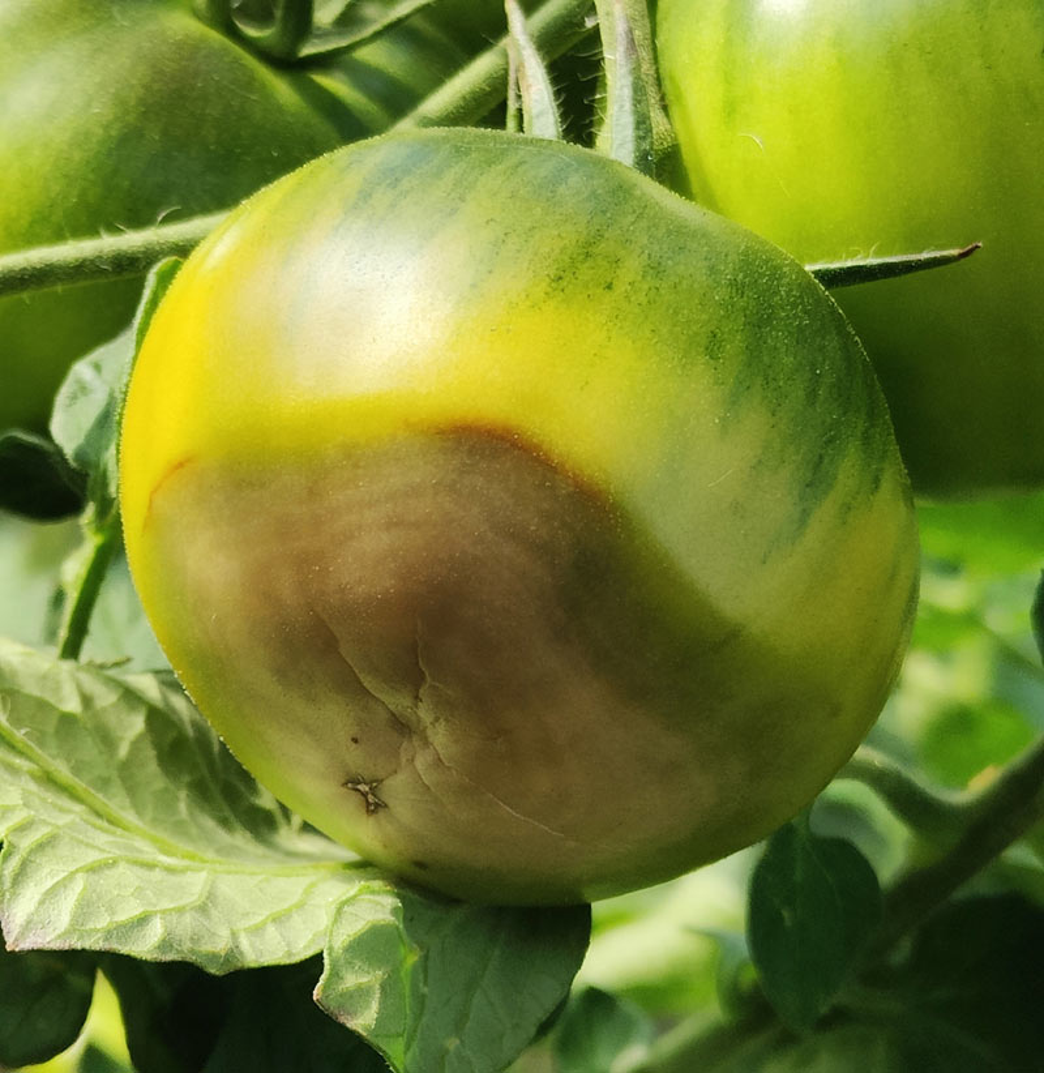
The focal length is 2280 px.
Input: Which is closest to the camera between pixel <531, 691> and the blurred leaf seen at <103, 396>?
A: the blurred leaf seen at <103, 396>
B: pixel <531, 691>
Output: B
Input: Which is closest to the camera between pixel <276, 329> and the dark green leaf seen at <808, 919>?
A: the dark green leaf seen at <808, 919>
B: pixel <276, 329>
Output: B
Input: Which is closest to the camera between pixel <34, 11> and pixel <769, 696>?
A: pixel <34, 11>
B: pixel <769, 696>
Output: B
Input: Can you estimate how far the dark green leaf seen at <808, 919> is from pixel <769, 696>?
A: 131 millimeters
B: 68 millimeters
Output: B
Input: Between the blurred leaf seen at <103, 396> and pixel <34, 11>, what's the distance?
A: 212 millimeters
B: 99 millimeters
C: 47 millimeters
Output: C
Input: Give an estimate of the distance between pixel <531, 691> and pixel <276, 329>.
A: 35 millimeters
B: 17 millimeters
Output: A
